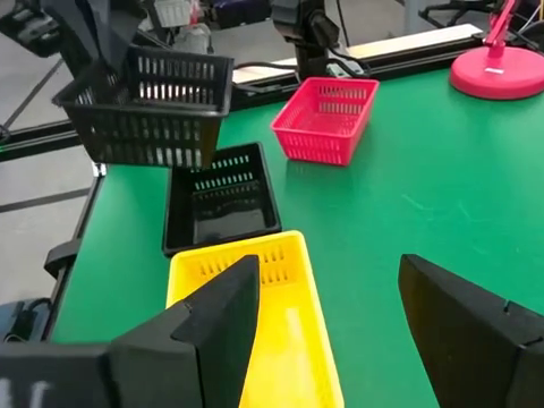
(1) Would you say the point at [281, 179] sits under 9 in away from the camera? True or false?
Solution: false
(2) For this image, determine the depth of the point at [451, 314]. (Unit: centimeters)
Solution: 7.4
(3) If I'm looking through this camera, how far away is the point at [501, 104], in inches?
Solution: 20.6
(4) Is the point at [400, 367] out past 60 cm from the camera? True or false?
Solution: false
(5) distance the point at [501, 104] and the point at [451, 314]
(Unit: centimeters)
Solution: 57.0
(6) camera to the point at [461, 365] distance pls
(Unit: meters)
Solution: 0.071
